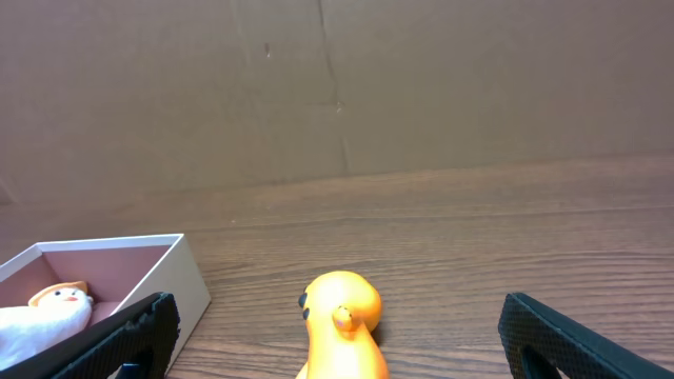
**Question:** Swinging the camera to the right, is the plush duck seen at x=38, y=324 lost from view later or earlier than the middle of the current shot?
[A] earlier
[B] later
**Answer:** A

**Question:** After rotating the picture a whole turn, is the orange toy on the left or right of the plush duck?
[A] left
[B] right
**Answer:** B

